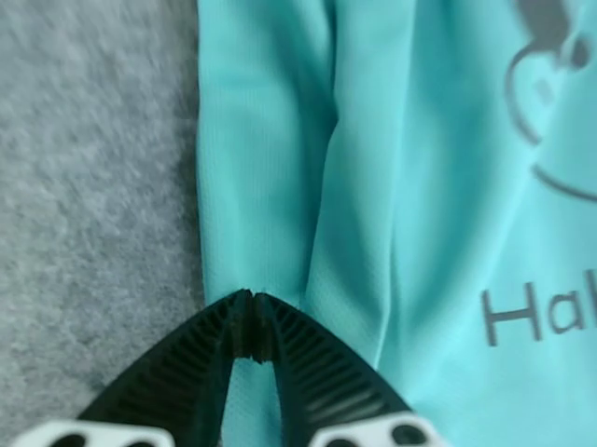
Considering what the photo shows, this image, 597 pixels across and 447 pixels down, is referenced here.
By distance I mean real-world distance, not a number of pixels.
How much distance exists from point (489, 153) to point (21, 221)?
0.147 metres

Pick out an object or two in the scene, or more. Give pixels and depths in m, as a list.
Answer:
- teal shirt (373,186): 0.116 m

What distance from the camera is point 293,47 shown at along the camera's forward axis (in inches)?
5.05

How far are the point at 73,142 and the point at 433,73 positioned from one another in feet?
0.380

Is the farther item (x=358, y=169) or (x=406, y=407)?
(x=358, y=169)

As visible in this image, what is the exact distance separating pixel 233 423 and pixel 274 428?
1.2 cm

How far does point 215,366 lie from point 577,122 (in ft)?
0.465

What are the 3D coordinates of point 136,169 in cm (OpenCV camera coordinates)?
(-4.9, -1.6, 13.5)

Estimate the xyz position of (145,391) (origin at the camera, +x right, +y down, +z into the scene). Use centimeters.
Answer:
(-2.9, 3.4, 8.5)

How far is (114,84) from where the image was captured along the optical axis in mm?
134

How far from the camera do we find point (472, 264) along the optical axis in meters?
0.130

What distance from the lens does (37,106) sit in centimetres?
13.2

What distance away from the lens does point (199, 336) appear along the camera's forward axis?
3.99 inches

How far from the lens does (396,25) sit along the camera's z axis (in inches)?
5.02

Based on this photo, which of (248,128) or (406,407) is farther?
(248,128)

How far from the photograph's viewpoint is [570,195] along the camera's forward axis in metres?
0.143

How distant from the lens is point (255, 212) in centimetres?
12.6
